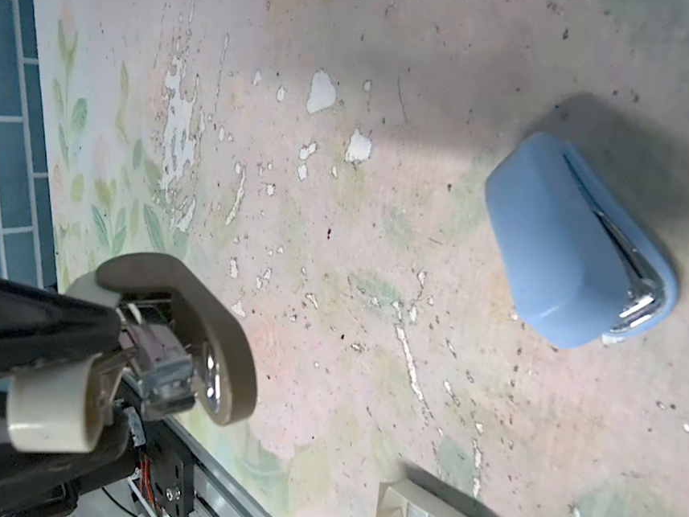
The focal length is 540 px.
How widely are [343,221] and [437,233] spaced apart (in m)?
0.056

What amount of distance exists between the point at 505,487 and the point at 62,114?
54.9 cm

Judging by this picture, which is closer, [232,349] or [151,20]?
[232,349]

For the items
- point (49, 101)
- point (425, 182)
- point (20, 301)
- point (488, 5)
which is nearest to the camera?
point (20, 301)

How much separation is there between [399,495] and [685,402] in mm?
122

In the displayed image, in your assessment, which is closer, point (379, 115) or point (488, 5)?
point (488, 5)

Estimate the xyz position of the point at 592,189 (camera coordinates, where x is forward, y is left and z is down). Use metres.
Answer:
(0.172, -0.075, -0.019)

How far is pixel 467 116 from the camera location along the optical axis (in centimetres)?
20.9

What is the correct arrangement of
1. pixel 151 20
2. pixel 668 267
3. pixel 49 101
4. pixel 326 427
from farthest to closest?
1. pixel 49 101
2. pixel 151 20
3. pixel 326 427
4. pixel 668 267

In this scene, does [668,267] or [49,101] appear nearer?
[668,267]

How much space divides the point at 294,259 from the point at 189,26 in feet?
0.539

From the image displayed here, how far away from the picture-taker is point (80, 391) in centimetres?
11.2

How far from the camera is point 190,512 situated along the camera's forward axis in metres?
0.434

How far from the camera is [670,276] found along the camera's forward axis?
0.162 m

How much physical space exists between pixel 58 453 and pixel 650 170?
6.87 inches

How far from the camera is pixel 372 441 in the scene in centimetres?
26.7

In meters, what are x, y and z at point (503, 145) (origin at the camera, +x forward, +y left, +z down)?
(0.200, -0.056, -0.037)

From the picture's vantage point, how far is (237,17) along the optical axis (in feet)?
1.017

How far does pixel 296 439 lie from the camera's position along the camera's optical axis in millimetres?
315

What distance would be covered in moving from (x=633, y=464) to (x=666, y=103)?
0.104m

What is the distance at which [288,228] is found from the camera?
0.298 meters

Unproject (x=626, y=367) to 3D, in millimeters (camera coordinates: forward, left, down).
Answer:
(177, -89, 33)

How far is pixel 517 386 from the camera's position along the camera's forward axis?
0.206 metres
